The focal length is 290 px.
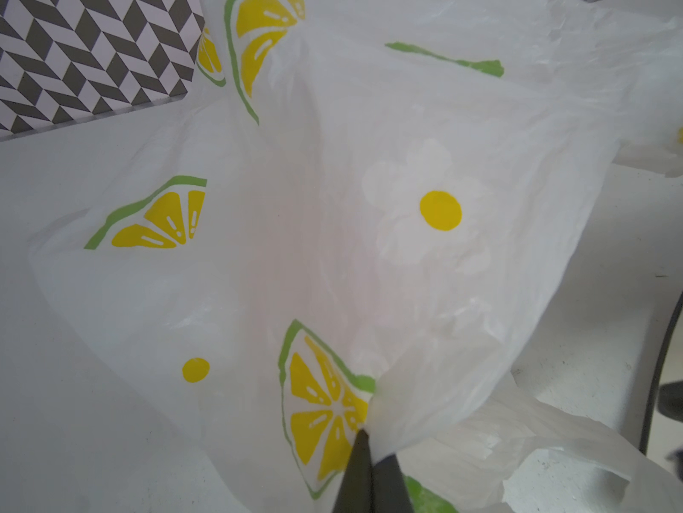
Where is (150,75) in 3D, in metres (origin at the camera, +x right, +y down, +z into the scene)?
(-0.242, -0.214, 0.391)

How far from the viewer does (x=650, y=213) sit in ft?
0.957

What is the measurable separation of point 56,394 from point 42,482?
6.0 centimetres

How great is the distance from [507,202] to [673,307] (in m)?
0.322

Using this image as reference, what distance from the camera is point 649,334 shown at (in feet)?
0.794

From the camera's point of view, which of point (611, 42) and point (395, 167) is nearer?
point (395, 167)

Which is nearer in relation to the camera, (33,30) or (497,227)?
(497,227)

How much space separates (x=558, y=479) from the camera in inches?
7.99

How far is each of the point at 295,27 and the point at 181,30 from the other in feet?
1.171

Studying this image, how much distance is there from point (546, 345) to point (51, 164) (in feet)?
1.888

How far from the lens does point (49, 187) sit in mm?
356

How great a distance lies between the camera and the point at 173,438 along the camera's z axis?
23.3 cm

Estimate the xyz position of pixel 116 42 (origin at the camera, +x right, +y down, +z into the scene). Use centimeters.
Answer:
(-25.8, -22.8, 35.8)

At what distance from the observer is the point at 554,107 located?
0.310 ft

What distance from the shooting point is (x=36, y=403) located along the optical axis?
0.826 feet

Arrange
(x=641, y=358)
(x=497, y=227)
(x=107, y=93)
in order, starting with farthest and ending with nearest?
(x=107, y=93)
(x=641, y=358)
(x=497, y=227)

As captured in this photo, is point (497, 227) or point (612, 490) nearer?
point (497, 227)

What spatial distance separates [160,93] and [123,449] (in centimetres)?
39.5

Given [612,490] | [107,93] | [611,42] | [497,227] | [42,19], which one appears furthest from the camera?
[107,93]

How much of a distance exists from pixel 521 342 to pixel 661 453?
27.9cm

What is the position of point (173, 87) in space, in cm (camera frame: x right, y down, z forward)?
(-22.2, -20.9, 40.6)

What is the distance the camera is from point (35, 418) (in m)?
0.247

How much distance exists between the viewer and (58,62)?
35.8cm
